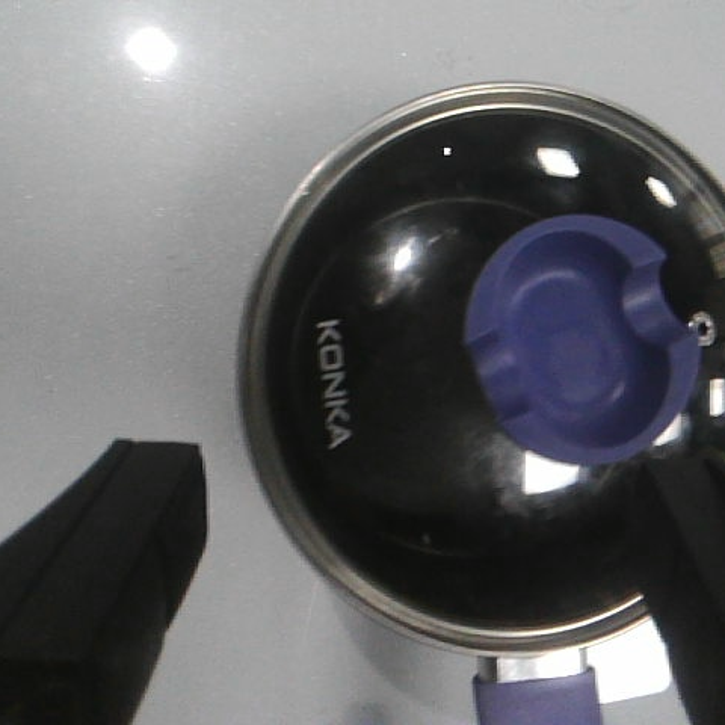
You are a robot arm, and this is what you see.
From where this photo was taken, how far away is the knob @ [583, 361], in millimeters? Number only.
189
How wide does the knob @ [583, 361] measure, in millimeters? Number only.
51
